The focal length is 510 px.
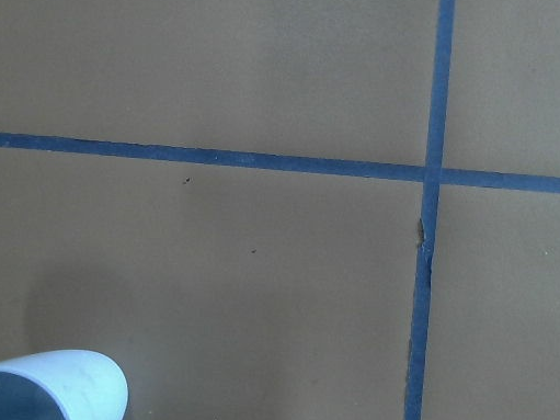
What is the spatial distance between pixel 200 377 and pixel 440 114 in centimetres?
23.0

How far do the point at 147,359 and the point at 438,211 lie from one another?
0.692 feet

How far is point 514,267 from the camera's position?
1.057ft

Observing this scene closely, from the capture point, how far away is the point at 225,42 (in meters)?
0.342

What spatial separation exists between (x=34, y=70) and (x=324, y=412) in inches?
11.85

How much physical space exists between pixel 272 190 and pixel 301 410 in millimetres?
142

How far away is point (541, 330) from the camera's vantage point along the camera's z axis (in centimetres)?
31.9

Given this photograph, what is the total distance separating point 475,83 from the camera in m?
0.332

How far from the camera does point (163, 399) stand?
12.75 inches

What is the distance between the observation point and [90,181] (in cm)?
33.8

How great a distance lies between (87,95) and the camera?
0.343 metres

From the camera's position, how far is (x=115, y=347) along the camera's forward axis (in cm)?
32.8

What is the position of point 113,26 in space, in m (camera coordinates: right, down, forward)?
(-0.115, -0.126, 0.346)

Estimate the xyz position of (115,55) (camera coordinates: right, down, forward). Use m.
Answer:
(-0.113, -0.106, 0.344)

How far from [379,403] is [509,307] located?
100mm

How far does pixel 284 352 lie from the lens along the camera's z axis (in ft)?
1.061

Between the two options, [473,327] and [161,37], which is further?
[161,37]

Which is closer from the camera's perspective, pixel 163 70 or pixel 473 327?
pixel 473 327

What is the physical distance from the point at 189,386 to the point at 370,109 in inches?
8.47

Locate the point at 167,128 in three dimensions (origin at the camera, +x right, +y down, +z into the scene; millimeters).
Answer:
(-76, -54, 338)
